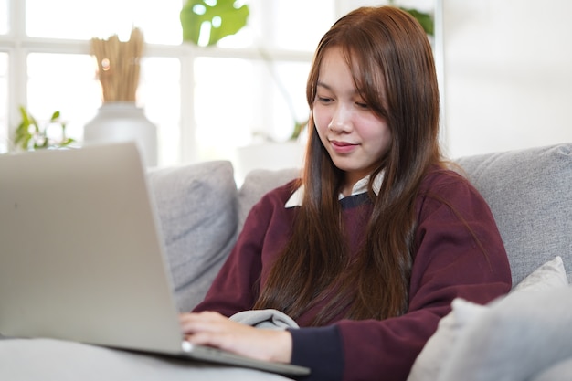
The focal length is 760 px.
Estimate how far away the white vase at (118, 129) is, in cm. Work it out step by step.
Endpoints: (83, 134), (157, 134)
Physical span: about 28.9 cm
Span in the image = 157 - 83 = 74 px
Depth = focal length * physical span / span in the image = 760 * 28.9 / 74 = 296.8 cm
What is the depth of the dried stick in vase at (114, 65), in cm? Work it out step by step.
Endpoints: (133, 28), (133, 102)
Physical span: about 29.6 cm
Span in the image = 102 - 28 = 74 px
Depth = focal length * physical span / span in the image = 760 * 29.6 / 74 = 304.0 cm
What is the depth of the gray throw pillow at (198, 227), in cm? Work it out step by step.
Endpoints: (156, 169), (188, 311)
Physical span: about 34.7 cm
Span in the image = sqrt((188 - 156)^2 + (311 - 169)^2) = 146 px
Depth = focal length * physical span / span in the image = 760 * 34.7 / 146 = 180.6 cm
